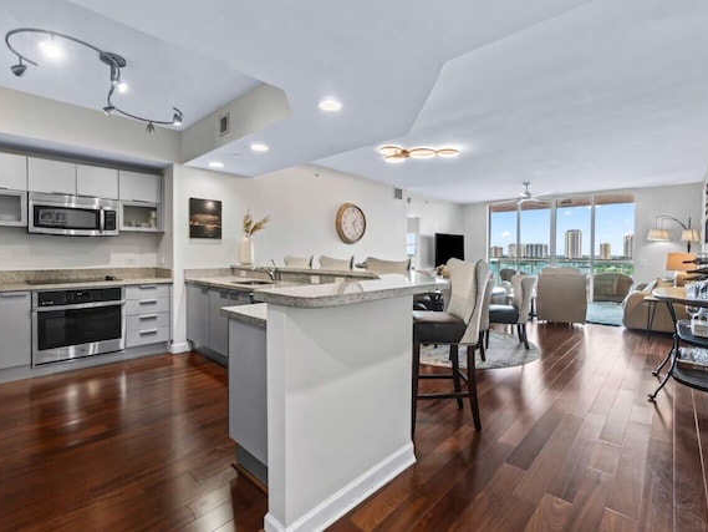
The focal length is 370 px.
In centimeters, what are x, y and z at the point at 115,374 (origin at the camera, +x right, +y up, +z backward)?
(-235, -107, -372)

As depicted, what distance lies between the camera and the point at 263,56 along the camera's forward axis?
2094mm

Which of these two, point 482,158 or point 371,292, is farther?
point 482,158

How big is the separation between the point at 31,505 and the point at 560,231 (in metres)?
10.1

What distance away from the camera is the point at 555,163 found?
5.65 m

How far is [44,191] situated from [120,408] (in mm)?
2432

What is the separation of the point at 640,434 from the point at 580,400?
0.55 m

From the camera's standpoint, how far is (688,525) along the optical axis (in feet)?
5.28

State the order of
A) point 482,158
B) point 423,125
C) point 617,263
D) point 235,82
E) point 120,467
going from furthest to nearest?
1. point 617,263
2. point 482,158
3. point 423,125
4. point 235,82
5. point 120,467

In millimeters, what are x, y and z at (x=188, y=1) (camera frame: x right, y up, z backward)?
(-732, 1169, -1663)

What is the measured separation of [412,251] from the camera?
8.76 metres

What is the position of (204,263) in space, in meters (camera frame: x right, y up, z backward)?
(-1.89, 0.03, -4.75)

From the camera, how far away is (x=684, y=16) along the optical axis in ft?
6.91

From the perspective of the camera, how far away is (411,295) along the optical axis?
2.10 meters

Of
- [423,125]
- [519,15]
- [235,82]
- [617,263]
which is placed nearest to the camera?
[519,15]

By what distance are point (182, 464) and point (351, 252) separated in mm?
4729

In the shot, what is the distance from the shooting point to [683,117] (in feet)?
12.1

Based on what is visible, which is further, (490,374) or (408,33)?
(490,374)

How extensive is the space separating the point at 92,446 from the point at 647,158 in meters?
7.21

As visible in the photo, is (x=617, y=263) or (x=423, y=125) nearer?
(x=423, y=125)

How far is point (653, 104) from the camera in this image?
336 cm

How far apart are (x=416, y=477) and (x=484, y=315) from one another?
1504 mm

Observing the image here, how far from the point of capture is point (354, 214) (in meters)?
6.55
